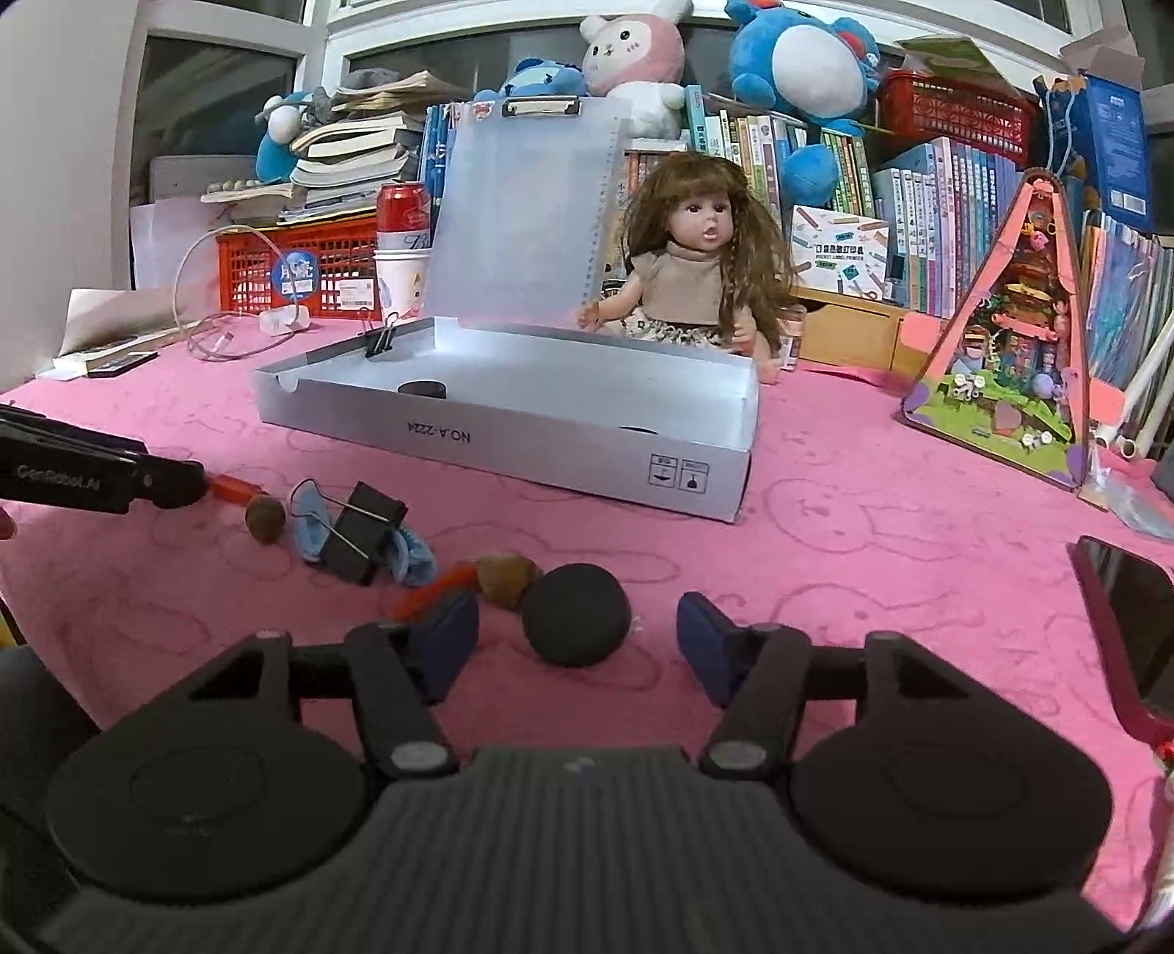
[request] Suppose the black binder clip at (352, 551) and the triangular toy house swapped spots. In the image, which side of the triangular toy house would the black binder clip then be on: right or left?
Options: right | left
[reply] right
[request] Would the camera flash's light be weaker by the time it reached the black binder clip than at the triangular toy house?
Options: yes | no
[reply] no
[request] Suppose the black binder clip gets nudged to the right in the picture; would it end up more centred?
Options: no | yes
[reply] yes
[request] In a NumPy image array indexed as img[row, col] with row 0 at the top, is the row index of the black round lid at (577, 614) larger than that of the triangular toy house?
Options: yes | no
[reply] yes
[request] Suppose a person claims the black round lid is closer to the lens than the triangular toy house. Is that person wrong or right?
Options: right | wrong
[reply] right
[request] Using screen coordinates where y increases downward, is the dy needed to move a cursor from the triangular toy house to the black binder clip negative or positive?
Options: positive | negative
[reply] positive
